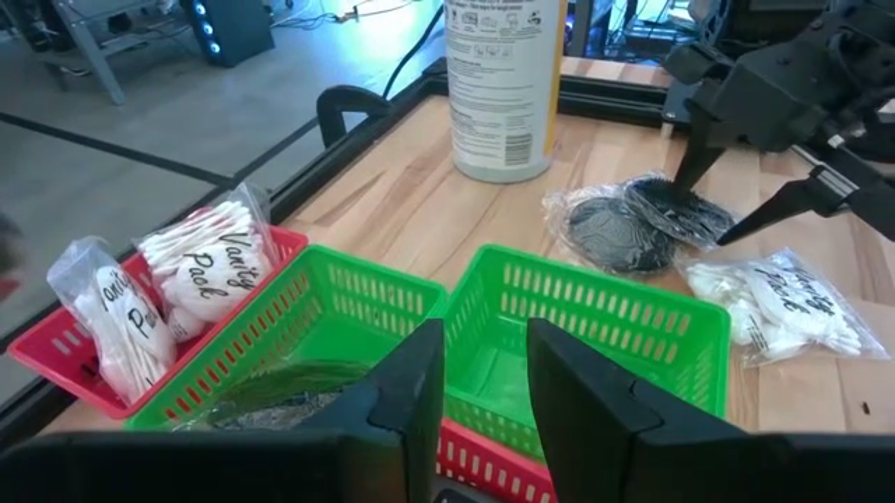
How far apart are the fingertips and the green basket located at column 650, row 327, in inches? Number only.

8.2

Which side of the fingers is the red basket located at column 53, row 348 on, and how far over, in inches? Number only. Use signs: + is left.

10.3

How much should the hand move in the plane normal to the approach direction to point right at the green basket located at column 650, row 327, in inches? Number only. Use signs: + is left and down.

(-4.5, 3.2)

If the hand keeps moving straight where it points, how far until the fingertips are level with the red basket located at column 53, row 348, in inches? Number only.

5.8

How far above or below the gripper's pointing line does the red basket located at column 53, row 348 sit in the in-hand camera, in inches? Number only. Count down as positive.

3.8

